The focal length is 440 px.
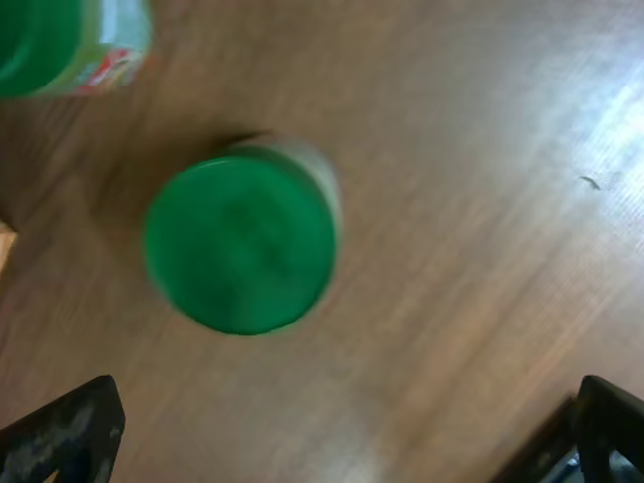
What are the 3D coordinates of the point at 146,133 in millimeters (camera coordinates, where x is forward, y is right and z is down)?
(224, -87, -54)

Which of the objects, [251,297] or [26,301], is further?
[26,301]

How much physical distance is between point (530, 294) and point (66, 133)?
262 millimetres

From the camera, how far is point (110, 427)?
8.8 centimetres

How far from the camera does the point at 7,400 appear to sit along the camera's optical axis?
0.925ft

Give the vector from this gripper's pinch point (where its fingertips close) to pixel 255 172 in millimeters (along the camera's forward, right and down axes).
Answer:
(48, -28, -57)

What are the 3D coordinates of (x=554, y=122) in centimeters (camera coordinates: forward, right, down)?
(21.1, 11.8, -6.0)

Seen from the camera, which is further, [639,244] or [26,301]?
[26,301]

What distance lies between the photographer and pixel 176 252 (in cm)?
15.3

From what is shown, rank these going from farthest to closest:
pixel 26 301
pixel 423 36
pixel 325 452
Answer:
pixel 325 452
pixel 26 301
pixel 423 36

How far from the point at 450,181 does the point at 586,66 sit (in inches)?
3.35

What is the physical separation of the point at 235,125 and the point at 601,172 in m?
0.191

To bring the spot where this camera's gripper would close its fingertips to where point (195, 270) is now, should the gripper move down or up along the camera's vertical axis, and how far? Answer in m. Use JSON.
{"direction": "up", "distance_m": 0.025}

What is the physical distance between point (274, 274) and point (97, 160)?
5.33 inches

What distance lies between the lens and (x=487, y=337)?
0.824 feet

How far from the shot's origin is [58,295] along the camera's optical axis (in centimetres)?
25.7

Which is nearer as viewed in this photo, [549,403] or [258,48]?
[258,48]

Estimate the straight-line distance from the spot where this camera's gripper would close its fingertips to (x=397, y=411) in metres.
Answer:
0.195

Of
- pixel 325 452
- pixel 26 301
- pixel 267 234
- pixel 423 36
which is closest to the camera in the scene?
pixel 267 234

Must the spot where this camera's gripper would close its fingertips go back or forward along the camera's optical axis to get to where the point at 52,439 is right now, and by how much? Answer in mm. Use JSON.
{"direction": "back", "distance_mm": 23}

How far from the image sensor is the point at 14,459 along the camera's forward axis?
65mm

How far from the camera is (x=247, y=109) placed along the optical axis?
0.218 metres

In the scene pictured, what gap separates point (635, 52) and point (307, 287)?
0.195 meters

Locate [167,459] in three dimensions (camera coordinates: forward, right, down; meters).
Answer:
(0.292, -0.101, 0.143)

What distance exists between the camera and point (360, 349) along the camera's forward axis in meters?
0.258

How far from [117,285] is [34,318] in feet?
0.183

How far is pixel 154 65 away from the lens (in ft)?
0.701
